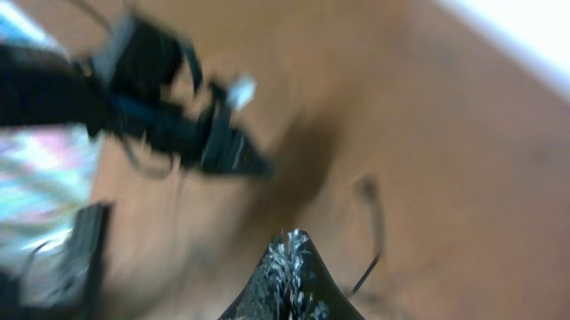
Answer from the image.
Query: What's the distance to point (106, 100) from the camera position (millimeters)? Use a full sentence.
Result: Along the camera's viewing axis, point (106, 100) is 263 mm out.
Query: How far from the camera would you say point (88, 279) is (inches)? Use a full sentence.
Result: From where the picture was taken, point (88, 279) is about 17.3 in away.
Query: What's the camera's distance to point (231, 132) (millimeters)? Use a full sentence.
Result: Point (231, 132) is at a depth of 339 mm.
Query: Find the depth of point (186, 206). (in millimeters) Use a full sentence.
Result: Looking through the camera, point (186, 206) is about 485 mm away.
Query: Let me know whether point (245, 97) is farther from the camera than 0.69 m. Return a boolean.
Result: False
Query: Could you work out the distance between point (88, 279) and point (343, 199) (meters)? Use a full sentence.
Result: Measured in 3D, the distance from point (88, 279) to point (343, 199) is 0.406 m.
